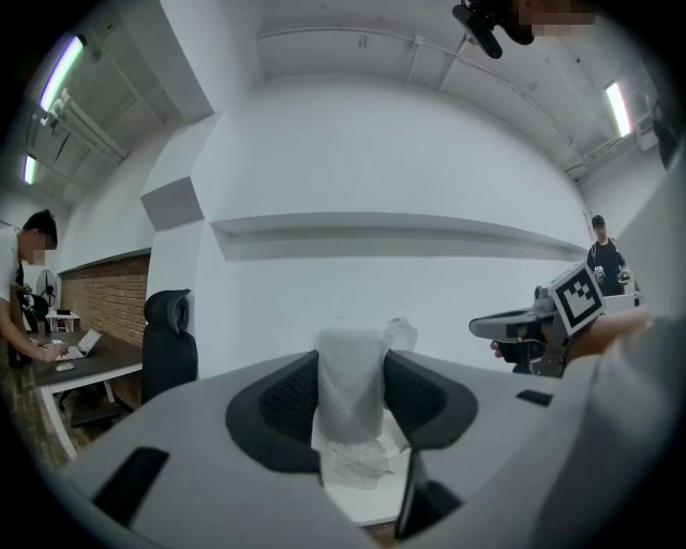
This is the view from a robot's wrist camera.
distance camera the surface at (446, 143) 0.772 m
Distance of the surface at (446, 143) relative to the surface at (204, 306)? 1.598 m
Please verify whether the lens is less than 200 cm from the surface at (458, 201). Yes
